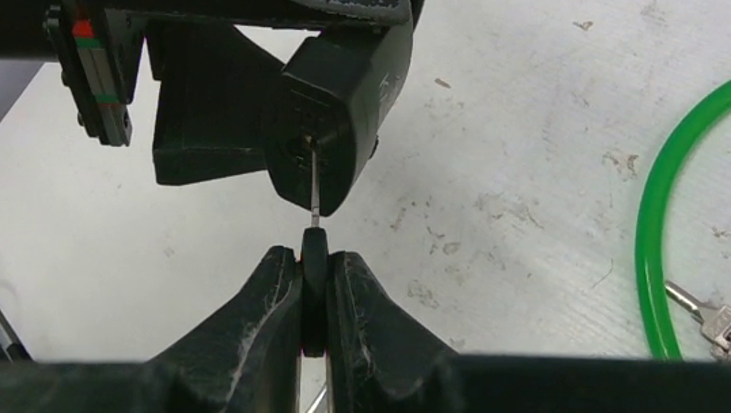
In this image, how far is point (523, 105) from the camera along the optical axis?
367 mm

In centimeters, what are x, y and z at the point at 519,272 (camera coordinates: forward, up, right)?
(33.6, -3.6, 8.5)

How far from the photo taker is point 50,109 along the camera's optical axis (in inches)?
21.48

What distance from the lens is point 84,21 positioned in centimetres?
15.3

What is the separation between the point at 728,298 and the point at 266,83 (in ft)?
0.799

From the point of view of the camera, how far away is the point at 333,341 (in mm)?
112

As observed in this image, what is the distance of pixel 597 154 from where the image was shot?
341 mm

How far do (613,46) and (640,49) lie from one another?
0.015 metres

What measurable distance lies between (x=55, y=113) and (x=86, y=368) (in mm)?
588

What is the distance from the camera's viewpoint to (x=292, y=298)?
0.373 ft

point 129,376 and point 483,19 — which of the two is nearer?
point 129,376

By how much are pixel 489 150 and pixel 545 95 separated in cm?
4.7

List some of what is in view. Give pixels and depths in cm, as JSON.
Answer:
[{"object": "key", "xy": [313, 299], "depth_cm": 12.8}]

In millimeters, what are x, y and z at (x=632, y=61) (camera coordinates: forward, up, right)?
(350, 84, 155)

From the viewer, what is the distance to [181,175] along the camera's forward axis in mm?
208

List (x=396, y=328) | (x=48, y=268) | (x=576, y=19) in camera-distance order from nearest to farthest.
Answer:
(x=396, y=328), (x=576, y=19), (x=48, y=268)

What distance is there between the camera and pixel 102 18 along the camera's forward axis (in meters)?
0.148

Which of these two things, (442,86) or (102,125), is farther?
(442,86)
